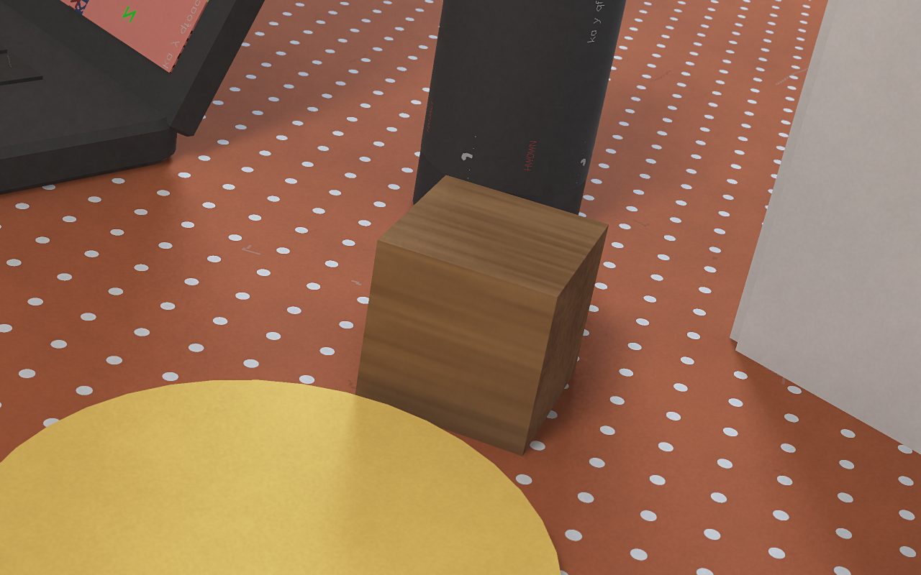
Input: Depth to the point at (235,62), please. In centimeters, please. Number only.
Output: 41.8
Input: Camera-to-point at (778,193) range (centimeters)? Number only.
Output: 30.0
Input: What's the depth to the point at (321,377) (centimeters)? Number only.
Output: 27.8
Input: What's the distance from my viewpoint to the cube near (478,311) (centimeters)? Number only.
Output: 25.6
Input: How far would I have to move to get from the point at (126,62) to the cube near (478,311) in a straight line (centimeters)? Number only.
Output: 15.1
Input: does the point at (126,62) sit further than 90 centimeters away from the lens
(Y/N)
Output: N
